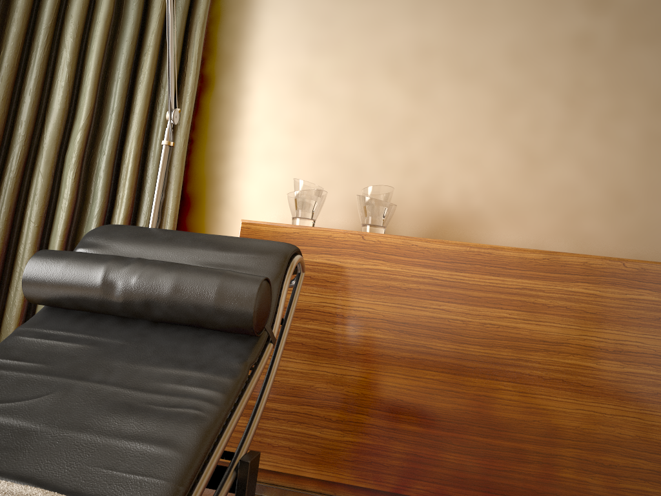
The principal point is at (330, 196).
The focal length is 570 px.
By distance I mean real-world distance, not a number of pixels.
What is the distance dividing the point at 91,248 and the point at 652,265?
166cm

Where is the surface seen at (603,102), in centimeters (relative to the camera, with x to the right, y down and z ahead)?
(112, -39, 234)

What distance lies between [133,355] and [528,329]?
1.22 metres

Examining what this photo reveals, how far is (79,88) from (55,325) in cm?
120

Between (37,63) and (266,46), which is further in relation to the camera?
(266,46)

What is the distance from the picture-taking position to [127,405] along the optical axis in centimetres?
106

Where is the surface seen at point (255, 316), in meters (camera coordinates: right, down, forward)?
(-0.16, 0.25, 1.21)

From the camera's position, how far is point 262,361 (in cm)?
125

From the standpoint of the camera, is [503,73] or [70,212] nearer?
[70,212]

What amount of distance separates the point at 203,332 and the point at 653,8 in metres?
2.24

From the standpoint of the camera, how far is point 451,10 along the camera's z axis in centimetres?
252

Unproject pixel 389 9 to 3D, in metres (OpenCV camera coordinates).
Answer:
(0.27, -0.84, 2.57)

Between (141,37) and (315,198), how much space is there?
1013 mm

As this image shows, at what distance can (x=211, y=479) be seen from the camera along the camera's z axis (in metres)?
1.14

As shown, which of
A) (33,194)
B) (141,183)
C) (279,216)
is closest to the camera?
(33,194)

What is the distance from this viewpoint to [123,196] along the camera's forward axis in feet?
7.24

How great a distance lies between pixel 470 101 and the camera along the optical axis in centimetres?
243

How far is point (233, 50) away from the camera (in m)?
2.65

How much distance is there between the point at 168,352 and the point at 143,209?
1137 mm

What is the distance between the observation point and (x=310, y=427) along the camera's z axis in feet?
6.14

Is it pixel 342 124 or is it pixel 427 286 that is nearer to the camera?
pixel 427 286

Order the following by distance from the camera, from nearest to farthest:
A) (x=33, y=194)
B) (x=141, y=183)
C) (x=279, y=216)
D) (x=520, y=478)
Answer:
(x=520, y=478), (x=33, y=194), (x=141, y=183), (x=279, y=216)

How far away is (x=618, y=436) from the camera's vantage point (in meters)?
1.72
